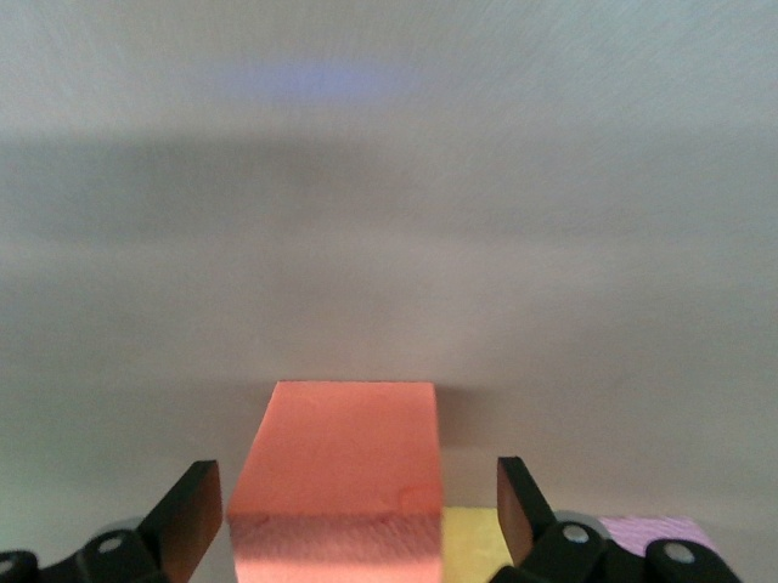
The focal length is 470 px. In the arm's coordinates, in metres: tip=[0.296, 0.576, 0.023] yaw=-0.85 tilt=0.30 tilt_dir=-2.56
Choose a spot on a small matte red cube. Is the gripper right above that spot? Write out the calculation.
Small matte red cube: at (347, 467)
Spot straight below the gripper: (360, 464)
Offset right in the picture ≈ -0.001 m
Offset up in the picture ≈ 0.018 m
Picture right, in the arm's axes = (cos(yaw), sin(yaw)) = (cos(-0.85), sin(-0.85)) = (0.660, -0.751)
Picture up, in the arm's axes = (-sin(yaw), cos(yaw)) = (0.751, 0.660)
Move = offset right * picture right + offset up * picture up = -0.001 * (0.660, -0.751) + 0.018 * (0.751, 0.660) = (0.013, 0.013) m
New position = tip + move = (0.296, 0.576) + (0.013, 0.013) = (0.309, 0.589) m
Distance to move = sqrt(0.013^2 + 0.013^2) = 0.018 m
Lined up (within 0.02 m)? 0.018 < 0.02, so yes
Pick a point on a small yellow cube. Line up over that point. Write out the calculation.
Small yellow cube: at (477, 539)
Spot straight below the gripper: (360, 464)
Offset right in the picture ≈ 0.045 m
Offset up in the picture ≈ -0.047 m
Picture right, in the arm's axes = (cos(yaw), sin(yaw)) = (cos(-0.85), sin(-0.85)) = (0.660, -0.751)
Picture up, in the arm's axes = (-sin(yaw), cos(yaw)) = (0.751, 0.660)
Move = offset right * picture right + offset up * picture up = 0.045 * (0.660, -0.751) + (-0.047) * (0.751, 0.660) = (-0.006, -0.065) m
New position = tip + move = (0.296, 0.576) + (-0.006, -0.065) = (0.290, 0.511) m
Distance to move = sqrt((-0.006)^2 + (-0.065)^2) = 0.065 m
Lined up already (within 0.02 m)? 0.065 >= 0.02, so no
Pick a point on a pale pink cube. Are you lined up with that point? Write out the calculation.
Pale pink cube: at (650, 530)
Spot straight below the gripper: (360, 464)
Offset right in the picture ≈ 0.122 m
Offset up in the picture ≈ -0.055 m
Picture right, in the arm's axes = (cos(yaw), sin(yaw)) = (cos(-0.85), sin(-0.85)) = (0.660, -0.751)
Picture up, in the arm's axes = (-sin(yaw), cos(yaw)) = (0.751, 0.660)
Move = offset right * picture right + offset up * picture up = 0.122 * (0.660, -0.751) + (-0.055) * (0.751, 0.660) = (0.039, -0.128) m
New position = tip + move = (0.296, 0.576) + (0.039, -0.128) = (0.335, 0.448) m
Distance to move = sqrt(0.039^2 + (-0.128)^2) = 0.134 m
Lined up (within 0.02 m)? 0.134 >= 0.02, so no
